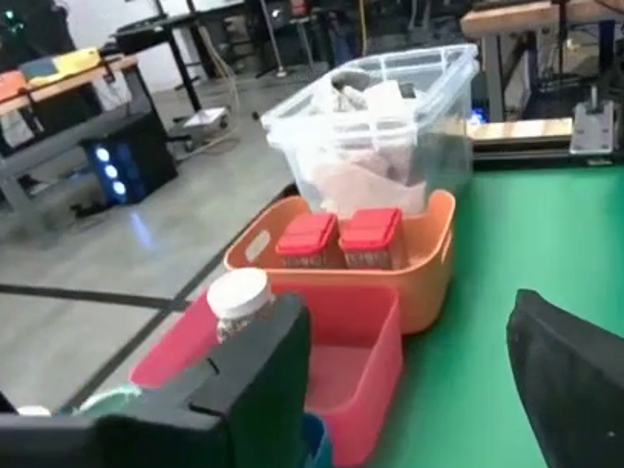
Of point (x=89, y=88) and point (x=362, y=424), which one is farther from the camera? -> point (x=89, y=88)
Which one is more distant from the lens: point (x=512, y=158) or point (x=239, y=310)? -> point (x=512, y=158)
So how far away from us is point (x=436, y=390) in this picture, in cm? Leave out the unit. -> 37.0
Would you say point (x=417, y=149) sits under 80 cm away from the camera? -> yes
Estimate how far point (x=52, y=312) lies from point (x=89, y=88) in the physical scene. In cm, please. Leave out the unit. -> 198.9
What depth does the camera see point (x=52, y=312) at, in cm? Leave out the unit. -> 253.4
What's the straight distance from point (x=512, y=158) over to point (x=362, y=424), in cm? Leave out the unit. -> 47.2
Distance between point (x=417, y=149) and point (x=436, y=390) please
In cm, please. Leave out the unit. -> 23.2
